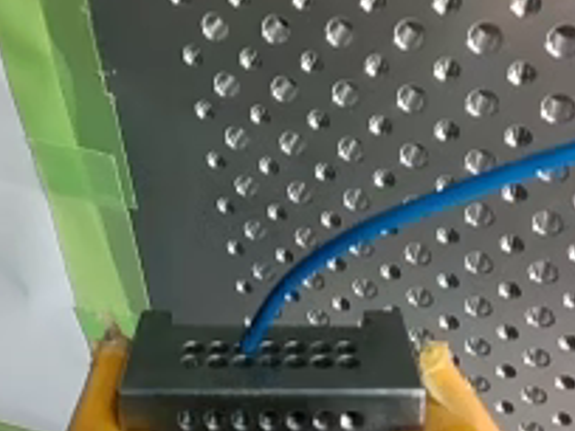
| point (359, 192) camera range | 11.2 inches |
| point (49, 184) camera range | 13.2 inches |
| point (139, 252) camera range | 13.4 inches |
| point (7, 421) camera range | 19.3 inches |
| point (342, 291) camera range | 12.3 inches |
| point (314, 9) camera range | 9.6 inches |
